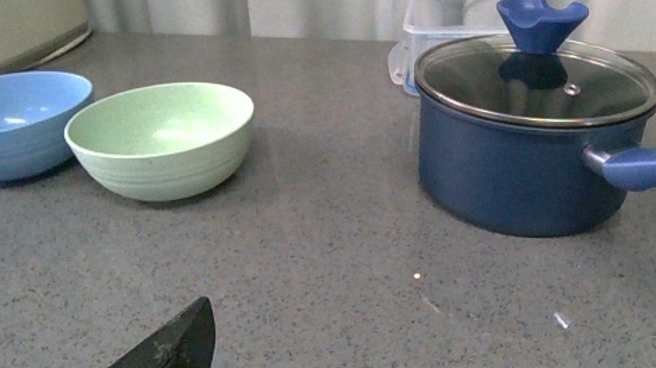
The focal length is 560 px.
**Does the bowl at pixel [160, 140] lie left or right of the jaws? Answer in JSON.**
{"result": "left"}

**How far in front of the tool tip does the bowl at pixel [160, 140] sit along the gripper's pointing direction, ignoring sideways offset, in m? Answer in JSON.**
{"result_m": 0.344}

